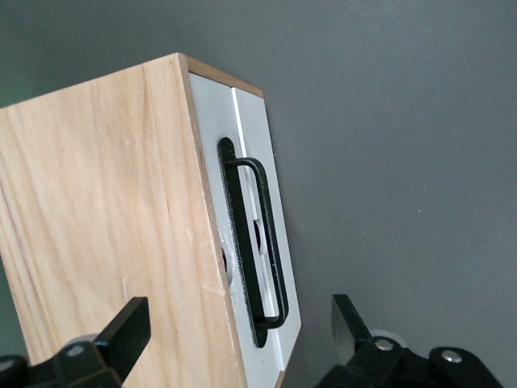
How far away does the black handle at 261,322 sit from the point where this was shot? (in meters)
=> I'd estimate 0.305 m.
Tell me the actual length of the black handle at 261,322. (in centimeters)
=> Roughly 16.6 cm.
